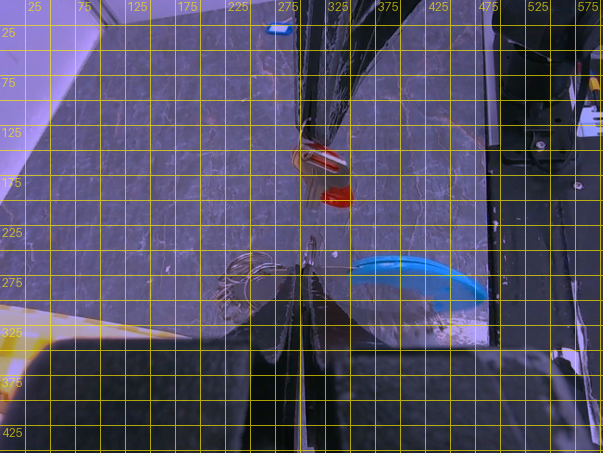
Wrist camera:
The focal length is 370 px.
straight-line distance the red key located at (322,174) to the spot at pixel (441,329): 9.8 inches
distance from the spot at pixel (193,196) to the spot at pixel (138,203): 3.4 inches
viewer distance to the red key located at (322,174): 5.8 inches
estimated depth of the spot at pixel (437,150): 16.5 inches
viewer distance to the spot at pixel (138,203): 19.7 inches
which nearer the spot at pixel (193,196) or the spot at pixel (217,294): The spot at pixel (217,294)
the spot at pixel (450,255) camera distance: 14.3 inches
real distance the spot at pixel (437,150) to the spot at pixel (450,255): 5.1 inches
